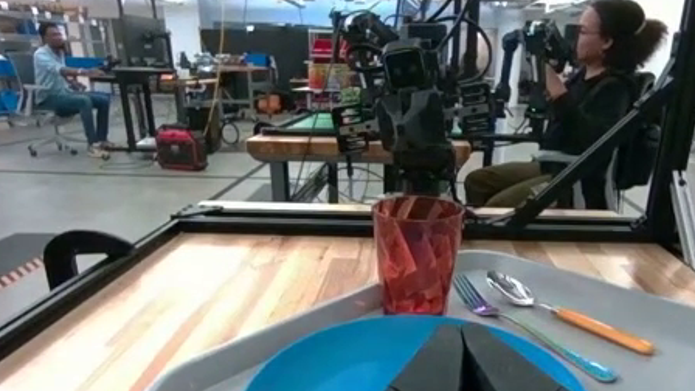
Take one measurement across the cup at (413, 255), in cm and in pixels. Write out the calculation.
Physical size ≈ 7.6 cm
Endpoints: (377, 255), (455, 255)
Size in the image = 455 - 377 = 78 px
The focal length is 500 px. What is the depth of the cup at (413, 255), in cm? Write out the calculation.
Distance from the camera = focal length * physical size / size in the image = 500 * 7.6 / 78 = 48.7 cm
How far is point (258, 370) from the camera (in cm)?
43.1
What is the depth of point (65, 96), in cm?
491.9
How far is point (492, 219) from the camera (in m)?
0.792
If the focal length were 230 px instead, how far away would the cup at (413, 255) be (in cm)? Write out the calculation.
Distance from the camera = focal length * physical size / size in the image = 230 * 7.6 / 78 = 22.4 cm
